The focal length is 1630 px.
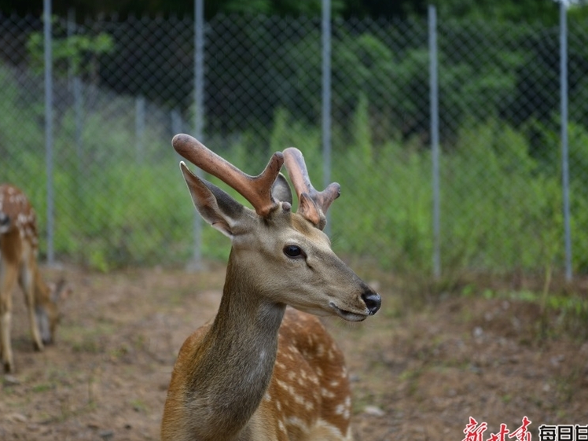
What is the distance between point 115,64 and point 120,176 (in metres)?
4.25

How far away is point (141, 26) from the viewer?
90.4 feet

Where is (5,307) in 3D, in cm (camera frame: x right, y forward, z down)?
(-201, 1129, 61)

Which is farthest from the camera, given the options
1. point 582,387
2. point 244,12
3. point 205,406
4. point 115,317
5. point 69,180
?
point 244,12

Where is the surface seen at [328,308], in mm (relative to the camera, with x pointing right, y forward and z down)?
(114, 5417, 293)

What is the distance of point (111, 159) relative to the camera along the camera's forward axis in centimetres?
2129

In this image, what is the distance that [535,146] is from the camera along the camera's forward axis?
21325mm

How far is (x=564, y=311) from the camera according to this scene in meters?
12.3

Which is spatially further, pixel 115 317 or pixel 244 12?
pixel 244 12

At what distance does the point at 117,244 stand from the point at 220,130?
5563 millimetres

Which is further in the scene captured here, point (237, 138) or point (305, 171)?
point (237, 138)

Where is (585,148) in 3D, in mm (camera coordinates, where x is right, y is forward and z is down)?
(3116, 17480, -766)

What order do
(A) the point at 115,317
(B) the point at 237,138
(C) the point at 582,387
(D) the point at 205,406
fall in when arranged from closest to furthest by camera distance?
(D) the point at 205,406 → (C) the point at 582,387 → (A) the point at 115,317 → (B) the point at 237,138

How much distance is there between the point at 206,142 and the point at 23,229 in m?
10.4

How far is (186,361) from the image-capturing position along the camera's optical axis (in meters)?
6.06

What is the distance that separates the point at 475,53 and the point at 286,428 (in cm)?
1884

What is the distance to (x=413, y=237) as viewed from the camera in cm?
1575

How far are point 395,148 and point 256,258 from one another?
15.2 m

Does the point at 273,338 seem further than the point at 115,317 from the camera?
No

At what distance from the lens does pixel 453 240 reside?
16.7m

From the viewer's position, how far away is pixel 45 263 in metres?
18.3

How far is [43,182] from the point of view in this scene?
1978 cm

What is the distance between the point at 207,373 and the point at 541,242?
901 centimetres
